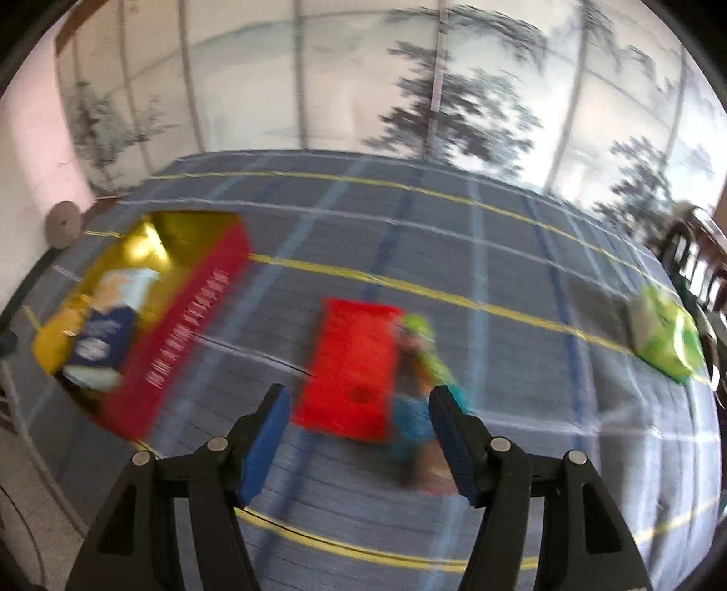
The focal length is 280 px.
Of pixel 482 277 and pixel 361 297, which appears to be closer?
pixel 361 297

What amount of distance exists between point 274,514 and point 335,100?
1094mm

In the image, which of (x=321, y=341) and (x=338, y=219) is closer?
(x=321, y=341)

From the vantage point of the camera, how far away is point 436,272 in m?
0.274

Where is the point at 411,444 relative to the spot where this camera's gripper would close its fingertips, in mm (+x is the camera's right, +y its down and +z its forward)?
(32, 45, 30)

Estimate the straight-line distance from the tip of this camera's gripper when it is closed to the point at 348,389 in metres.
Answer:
0.055

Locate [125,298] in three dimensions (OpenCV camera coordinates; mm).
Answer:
(-197, -14, 176)

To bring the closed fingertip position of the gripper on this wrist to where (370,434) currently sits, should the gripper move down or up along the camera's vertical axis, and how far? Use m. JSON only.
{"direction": "down", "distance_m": 0.040}

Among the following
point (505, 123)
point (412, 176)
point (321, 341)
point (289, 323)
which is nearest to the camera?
point (321, 341)

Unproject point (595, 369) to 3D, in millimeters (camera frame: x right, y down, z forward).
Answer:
(236, 55, 199)

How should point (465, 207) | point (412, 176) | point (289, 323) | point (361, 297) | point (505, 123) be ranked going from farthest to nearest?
point (505, 123), point (412, 176), point (465, 207), point (361, 297), point (289, 323)

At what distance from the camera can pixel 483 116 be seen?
684 millimetres

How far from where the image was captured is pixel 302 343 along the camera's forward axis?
0.217 meters

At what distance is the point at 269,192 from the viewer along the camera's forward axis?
38.8 cm

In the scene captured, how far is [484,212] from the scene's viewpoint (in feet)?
1.199

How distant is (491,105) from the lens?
0.643 m

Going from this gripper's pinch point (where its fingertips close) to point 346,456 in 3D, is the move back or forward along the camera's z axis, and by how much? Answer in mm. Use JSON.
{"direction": "forward", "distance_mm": 34}

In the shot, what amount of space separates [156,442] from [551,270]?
0.447 metres

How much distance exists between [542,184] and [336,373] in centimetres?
110.6

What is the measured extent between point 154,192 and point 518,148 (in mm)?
1097

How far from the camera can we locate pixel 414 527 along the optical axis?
5.23 inches

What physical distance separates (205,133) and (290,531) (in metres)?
1.371

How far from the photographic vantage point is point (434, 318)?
0.778 feet

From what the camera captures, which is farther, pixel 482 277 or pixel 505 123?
pixel 505 123

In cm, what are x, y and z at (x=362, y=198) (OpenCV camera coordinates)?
(0.6, -16.2, 37.0)

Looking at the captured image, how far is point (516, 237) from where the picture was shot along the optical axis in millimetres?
329

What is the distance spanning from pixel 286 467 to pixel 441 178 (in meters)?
0.475
